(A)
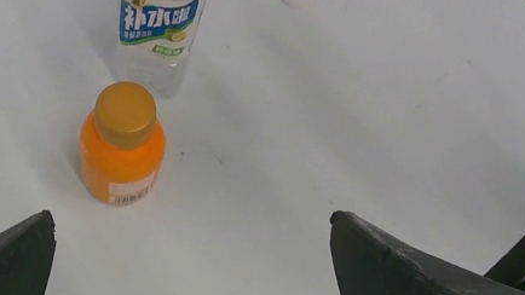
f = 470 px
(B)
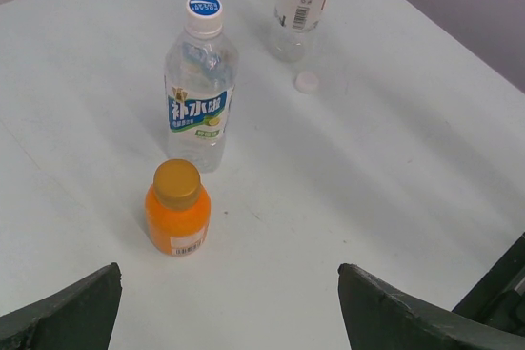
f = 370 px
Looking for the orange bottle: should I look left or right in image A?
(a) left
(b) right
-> (a)
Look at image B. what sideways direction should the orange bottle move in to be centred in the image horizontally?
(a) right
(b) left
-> (a)
